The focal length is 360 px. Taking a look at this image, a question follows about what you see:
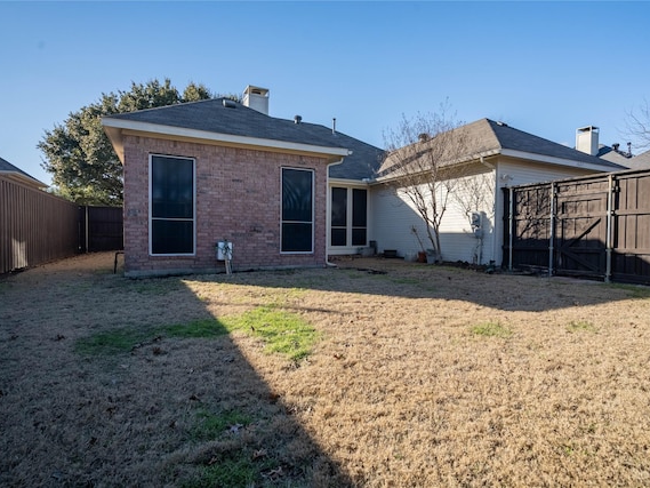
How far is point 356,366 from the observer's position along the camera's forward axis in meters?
2.97

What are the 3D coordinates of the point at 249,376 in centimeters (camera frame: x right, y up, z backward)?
(-58, -103, -279)

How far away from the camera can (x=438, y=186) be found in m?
12.0

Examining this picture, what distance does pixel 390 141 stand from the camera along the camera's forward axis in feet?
39.8

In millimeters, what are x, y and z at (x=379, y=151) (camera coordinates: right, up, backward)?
(2738, 4604, -17765)

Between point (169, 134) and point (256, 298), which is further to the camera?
point (169, 134)

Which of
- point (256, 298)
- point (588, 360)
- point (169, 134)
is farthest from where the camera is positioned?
point (169, 134)

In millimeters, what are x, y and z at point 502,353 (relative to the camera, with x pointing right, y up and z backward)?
(1622, -1003, -3249)

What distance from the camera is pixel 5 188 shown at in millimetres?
7948

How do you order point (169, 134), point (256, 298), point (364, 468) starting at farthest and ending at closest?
point (169, 134)
point (256, 298)
point (364, 468)

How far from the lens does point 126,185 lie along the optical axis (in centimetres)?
764

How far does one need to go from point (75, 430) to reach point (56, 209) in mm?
12948

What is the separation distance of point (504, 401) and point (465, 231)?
951 cm

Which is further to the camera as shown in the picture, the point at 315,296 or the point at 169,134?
the point at 169,134

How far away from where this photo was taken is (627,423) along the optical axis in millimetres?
2091

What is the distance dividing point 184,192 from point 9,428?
660cm

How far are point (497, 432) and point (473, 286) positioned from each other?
5.44 metres

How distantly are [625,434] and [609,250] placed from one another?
729cm

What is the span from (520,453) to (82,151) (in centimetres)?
2780

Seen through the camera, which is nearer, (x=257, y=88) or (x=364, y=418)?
(x=364, y=418)

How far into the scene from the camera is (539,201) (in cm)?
921

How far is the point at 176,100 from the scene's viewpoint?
24.3 metres

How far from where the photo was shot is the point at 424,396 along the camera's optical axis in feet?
8.03
